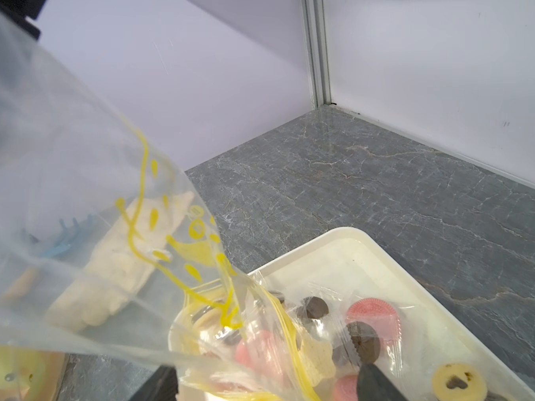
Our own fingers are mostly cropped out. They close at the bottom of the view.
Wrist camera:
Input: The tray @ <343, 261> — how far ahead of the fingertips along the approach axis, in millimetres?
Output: Roughly 183 millimetres.
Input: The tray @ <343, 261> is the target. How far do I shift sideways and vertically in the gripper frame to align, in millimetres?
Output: You'd move 84 millimetres right and 70 millimetres down.
